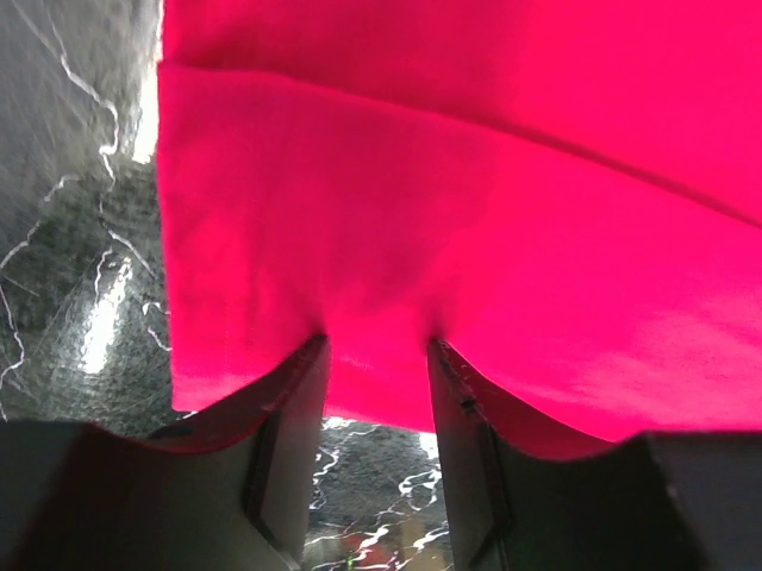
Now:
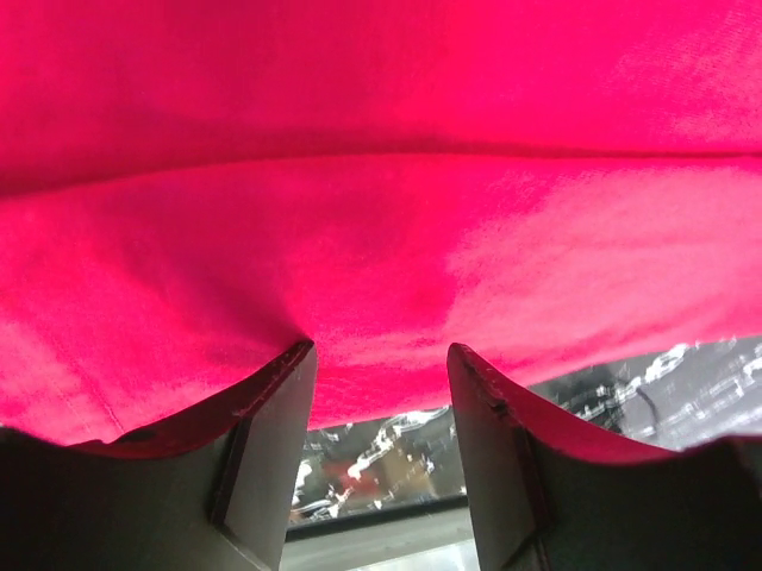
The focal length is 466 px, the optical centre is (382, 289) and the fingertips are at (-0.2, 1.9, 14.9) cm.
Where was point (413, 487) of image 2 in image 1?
[425, 564]
